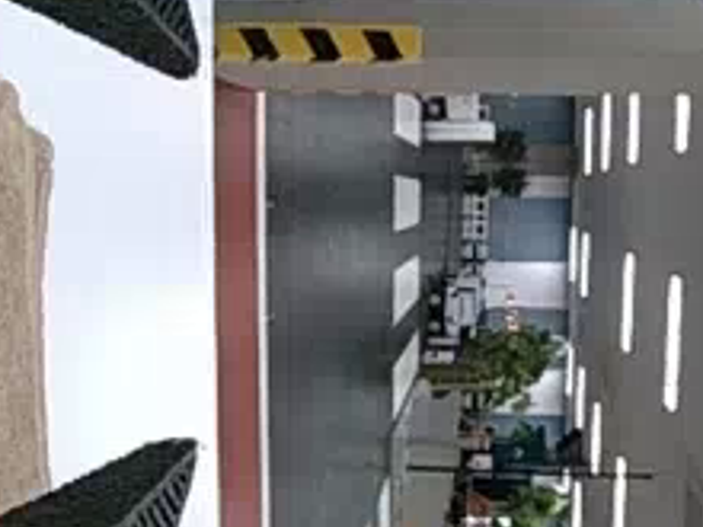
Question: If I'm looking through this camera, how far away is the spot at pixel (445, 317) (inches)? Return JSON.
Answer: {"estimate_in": 382.5}

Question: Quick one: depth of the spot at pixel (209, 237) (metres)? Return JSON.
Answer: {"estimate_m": 0.629}

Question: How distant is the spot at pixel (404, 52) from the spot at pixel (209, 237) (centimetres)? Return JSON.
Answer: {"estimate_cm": 157.5}

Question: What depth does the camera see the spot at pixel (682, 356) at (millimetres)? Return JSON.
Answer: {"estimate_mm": 5759}

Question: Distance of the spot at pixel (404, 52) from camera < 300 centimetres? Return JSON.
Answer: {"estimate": true}

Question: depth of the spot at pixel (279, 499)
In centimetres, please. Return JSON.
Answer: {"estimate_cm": 361.0}

